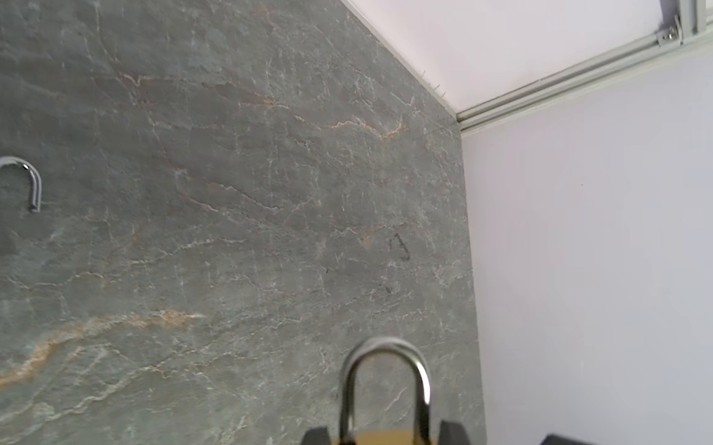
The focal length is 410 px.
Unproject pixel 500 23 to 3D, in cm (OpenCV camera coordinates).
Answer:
(22.9, -29.5, 64.0)

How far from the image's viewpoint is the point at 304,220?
42.0cm

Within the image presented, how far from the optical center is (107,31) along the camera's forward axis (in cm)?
30.2

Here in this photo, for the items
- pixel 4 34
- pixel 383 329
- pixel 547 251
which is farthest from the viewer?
pixel 547 251

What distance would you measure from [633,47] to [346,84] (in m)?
0.51

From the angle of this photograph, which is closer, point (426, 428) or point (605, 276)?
point (426, 428)

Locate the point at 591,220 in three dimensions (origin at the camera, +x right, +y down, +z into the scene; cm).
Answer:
(38.8, -0.3, 66.3)

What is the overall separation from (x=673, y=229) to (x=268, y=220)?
1.940 feet

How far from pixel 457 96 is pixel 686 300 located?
490 mm

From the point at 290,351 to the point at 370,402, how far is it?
0.402 feet

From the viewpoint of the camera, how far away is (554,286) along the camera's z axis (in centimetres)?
67.0

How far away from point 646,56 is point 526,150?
23.0 centimetres

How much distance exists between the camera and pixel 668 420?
54.8cm

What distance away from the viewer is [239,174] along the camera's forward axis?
36.7 centimetres

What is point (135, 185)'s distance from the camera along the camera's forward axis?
29.6 cm

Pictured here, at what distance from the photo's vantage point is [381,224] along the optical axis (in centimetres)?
52.5

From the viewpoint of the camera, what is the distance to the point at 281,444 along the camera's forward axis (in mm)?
346

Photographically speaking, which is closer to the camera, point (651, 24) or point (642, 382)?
point (642, 382)

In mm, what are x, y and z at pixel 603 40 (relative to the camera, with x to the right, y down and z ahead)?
(414, -286, 671)

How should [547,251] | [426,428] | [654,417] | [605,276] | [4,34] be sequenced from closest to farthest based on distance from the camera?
[426,428] → [4,34] → [654,417] → [605,276] → [547,251]

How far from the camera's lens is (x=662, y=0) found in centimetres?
59.6

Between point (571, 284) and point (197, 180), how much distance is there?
0.59 m

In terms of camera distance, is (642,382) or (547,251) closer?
(642,382)
